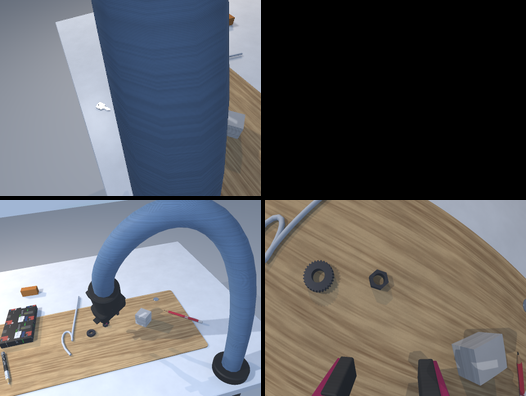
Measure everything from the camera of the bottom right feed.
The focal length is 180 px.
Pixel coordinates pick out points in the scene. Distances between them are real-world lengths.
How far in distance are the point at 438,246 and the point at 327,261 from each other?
4.65 inches

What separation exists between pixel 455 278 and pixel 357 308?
0.109 m

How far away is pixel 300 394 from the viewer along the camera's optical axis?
0.447ft

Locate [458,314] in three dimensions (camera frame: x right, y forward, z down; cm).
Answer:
(6.8, 18.2, 1.8)

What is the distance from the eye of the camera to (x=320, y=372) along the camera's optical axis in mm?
144

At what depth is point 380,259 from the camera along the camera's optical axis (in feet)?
0.553

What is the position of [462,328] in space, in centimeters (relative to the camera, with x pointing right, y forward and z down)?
(7.4, 18.2, 3.3)

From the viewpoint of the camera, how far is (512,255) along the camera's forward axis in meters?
0.219

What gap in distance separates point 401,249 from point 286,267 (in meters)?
0.118

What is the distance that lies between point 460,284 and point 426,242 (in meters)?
0.061

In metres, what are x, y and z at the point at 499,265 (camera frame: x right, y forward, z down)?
(0.139, 0.205, -0.044)

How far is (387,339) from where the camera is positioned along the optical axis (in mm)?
162

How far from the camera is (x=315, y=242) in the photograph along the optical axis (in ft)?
0.509

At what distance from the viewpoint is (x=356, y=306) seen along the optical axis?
0.521 feet

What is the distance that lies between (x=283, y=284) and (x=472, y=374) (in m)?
0.201

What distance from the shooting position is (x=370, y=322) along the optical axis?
0.160m

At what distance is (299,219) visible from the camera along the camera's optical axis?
14.8 cm

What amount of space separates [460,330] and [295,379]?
0.586 feet
